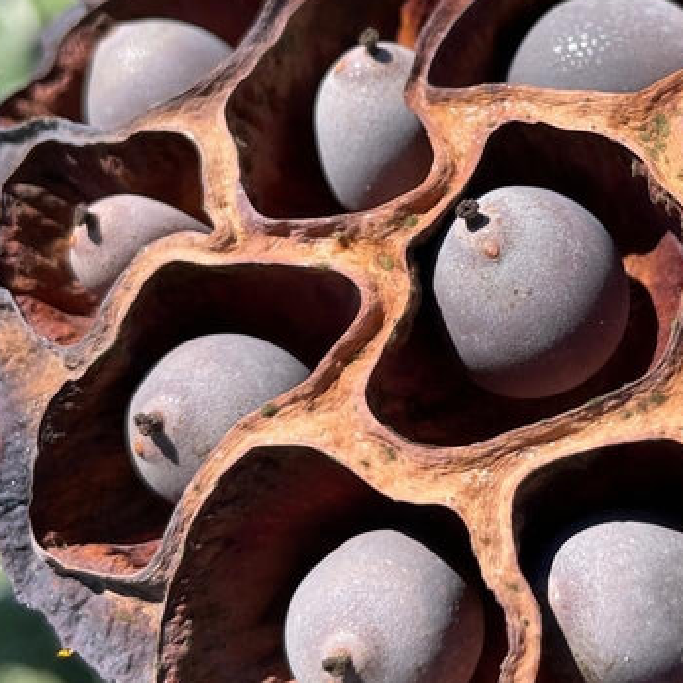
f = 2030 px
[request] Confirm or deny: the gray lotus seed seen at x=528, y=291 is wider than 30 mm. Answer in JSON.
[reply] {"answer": false}
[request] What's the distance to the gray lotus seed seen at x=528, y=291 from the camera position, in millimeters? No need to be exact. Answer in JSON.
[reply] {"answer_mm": 135}
